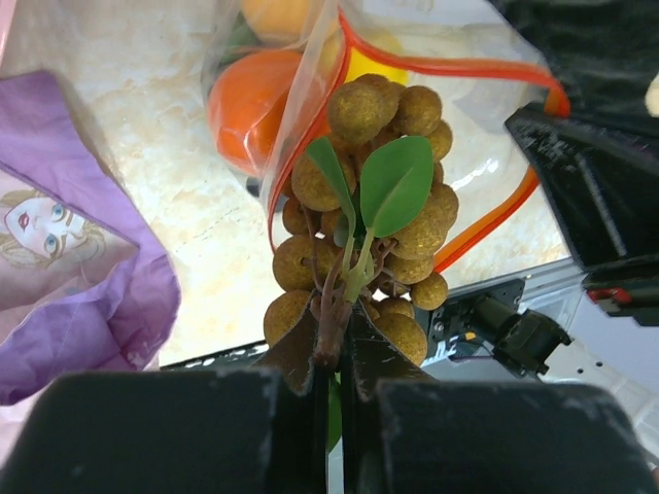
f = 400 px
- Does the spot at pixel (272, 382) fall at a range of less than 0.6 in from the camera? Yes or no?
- No.
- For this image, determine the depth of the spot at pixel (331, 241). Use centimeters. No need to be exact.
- Depth: 15 cm.
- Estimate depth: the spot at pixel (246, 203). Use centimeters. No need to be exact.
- It's roughly 38 cm from the lens.
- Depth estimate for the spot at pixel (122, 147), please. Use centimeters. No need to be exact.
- Its depth is about 31 cm.
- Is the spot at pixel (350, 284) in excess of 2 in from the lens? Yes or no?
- Yes.
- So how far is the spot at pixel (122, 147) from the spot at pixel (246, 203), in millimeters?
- Around 113 mm.
